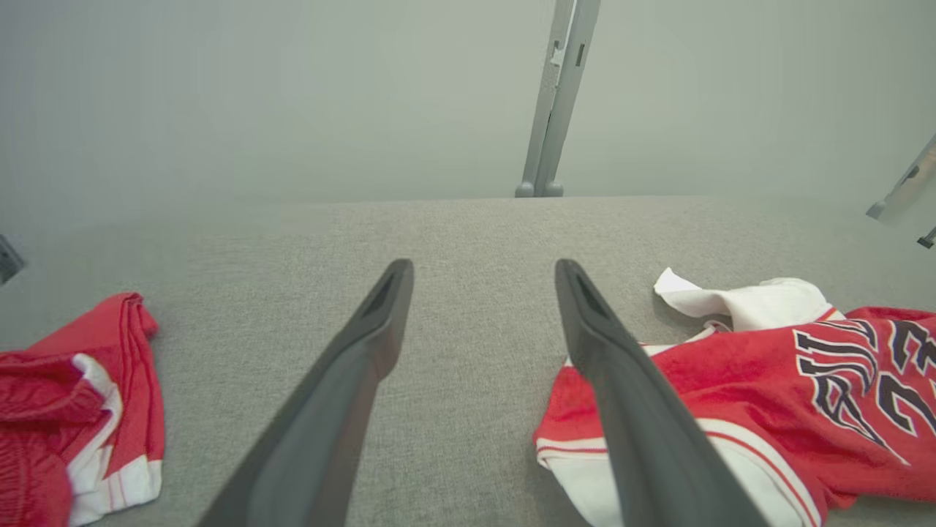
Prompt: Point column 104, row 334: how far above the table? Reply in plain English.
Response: Point column 104, row 334 is 2.2 centimeters above the table.

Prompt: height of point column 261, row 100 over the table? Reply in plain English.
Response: Point column 261, row 100 is 3.2 centimeters above the table.

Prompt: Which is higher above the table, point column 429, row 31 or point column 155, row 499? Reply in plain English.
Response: The one that's higher is point column 429, row 31.

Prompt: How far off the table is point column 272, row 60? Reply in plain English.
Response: Relative to the table, the height of point column 272, row 60 is 8.9 centimeters.

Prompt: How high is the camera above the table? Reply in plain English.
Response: The camera is 19.8 centimeters above the table.

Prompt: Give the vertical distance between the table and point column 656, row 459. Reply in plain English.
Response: Measured up from the table, point column 656, row 459 is at 14.0 centimeters.

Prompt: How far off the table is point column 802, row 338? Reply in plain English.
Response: Measured up from the table, point column 802, row 338 is at 4.8 centimeters.

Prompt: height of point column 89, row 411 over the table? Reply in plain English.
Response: Measured up from the table, point column 89, row 411 is at 1.6 centimeters.

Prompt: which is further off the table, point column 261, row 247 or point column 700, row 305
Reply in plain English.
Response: Of point column 261, row 247 and point column 700, row 305, point column 700, row 305 is higher.

